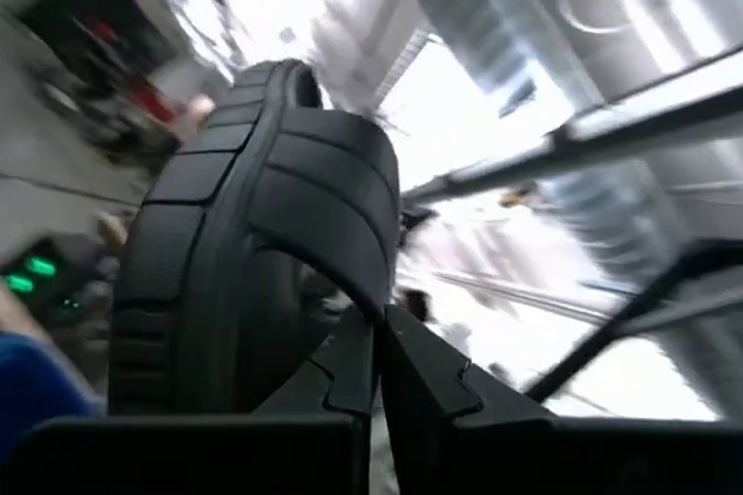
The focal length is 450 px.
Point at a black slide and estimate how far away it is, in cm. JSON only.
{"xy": [271, 200], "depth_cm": 10.7}
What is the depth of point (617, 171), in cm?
216.5
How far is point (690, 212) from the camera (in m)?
2.230
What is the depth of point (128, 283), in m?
0.098
